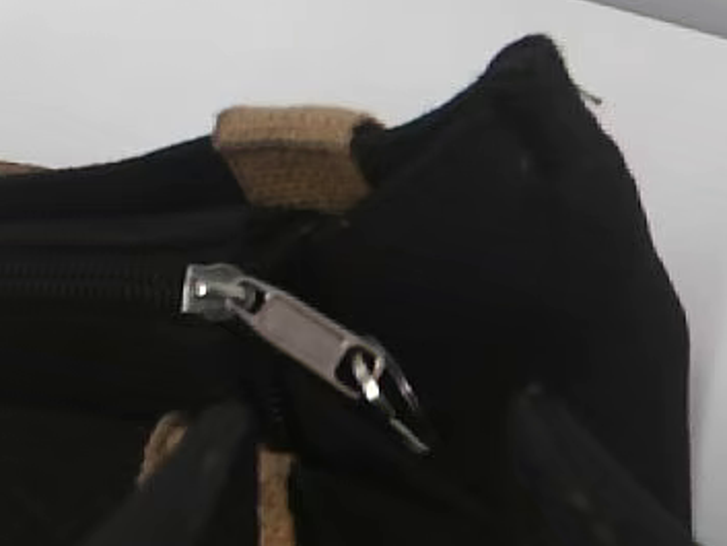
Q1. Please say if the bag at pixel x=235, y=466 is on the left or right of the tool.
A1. left

